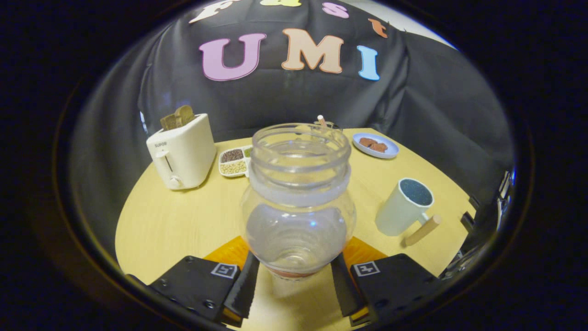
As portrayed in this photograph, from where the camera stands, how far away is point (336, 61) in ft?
1.84

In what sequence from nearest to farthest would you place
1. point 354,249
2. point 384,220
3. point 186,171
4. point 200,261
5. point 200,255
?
point 200,261 < point 354,249 < point 200,255 < point 384,220 < point 186,171

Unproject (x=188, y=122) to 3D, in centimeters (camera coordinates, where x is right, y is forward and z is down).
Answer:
(-28.5, 29.7, -14.5)

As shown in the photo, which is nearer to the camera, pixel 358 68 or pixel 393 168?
pixel 393 168

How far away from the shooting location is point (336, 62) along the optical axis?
56.4cm

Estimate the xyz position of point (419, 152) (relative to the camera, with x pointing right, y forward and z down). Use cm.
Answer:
(90.0, 83.3, -15.7)

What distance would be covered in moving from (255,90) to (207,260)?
71.1 centimetres

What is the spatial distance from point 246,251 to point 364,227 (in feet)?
0.76

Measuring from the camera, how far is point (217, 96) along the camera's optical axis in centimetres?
52.9

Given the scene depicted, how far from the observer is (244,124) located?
25.93 inches

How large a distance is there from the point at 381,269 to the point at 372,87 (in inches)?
39.98

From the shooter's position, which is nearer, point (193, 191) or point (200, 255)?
point (200, 255)

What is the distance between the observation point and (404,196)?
0.18 metres

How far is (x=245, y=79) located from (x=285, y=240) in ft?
2.34

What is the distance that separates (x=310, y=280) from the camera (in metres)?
0.16

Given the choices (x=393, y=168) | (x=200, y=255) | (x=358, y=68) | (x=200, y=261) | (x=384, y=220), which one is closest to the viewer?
(x=200, y=261)

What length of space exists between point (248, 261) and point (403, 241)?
28.3cm

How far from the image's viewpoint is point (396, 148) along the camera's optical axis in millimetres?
499

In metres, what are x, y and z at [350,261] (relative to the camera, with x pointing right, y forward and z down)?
(0.036, 0.080, 0.069)

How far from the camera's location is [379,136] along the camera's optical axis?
58.1 centimetres

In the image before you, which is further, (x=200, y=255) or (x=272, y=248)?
(x=200, y=255)

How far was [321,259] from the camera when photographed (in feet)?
0.25

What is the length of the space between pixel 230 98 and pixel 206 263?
70.6 cm
